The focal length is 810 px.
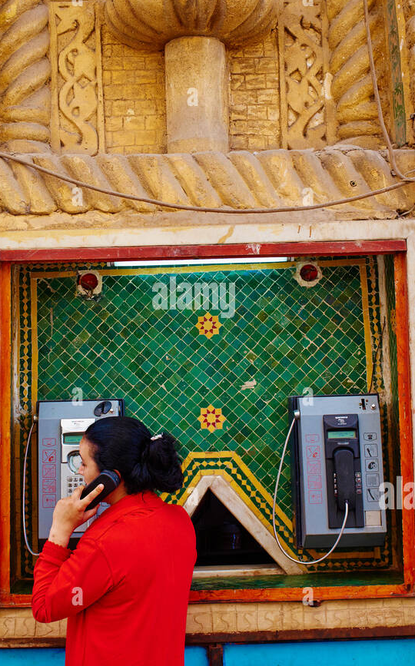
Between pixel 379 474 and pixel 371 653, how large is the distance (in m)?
0.82

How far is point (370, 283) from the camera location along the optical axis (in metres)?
4.28

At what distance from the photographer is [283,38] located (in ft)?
14.4

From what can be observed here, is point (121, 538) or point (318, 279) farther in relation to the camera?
point (318, 279)

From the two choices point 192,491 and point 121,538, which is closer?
point 121,538

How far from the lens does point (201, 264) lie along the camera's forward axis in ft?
13.4

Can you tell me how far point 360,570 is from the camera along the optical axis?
13.7 feet

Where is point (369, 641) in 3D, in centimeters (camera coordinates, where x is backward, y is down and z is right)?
(-374, 143, 75)

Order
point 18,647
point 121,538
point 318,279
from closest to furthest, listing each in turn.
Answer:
point 121,538, point 18,647, point 318,279

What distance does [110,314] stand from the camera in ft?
13.8

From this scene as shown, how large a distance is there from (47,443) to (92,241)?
992mm

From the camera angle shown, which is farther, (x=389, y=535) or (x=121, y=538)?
(x=389, y=535)

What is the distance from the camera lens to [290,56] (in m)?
4.37

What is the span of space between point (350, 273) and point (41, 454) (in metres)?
1.84

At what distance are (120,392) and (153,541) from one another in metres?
1.63

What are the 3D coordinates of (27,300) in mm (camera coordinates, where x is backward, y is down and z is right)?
(-4168, -167, -933)

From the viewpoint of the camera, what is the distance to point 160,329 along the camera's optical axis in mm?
4215

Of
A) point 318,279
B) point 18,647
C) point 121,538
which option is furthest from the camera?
point 318,279

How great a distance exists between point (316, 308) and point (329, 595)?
4.72 feet

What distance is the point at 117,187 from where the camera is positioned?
153 inches

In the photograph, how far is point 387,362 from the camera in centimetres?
420

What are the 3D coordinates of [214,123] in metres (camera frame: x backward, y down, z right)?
(-4.19, -1.09, 0.04)

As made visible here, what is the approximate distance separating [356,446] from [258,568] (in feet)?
2.76
